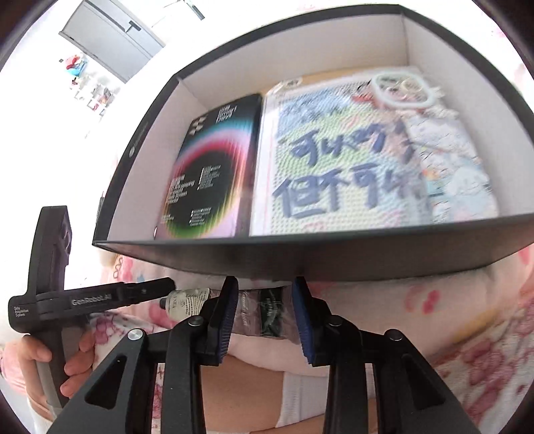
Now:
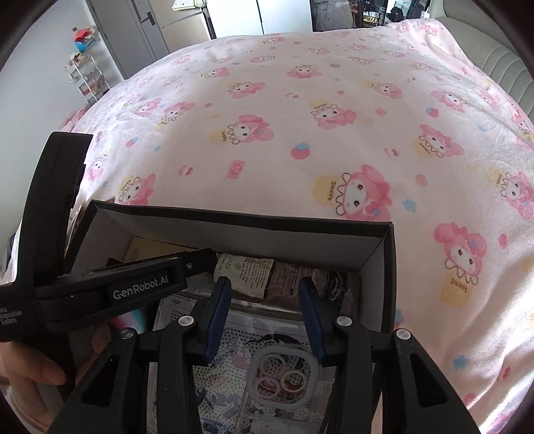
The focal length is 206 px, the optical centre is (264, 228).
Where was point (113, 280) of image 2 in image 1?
on the gripper
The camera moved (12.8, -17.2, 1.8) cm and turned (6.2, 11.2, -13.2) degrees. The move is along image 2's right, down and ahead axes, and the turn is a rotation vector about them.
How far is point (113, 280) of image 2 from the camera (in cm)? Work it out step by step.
Match in image 1: it moves with the camera, so can't triangulate
Estimated depth: about 6.7 cm
